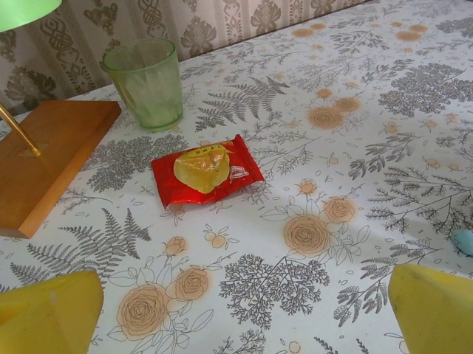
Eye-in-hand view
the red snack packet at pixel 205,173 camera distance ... 29.6 centimetres
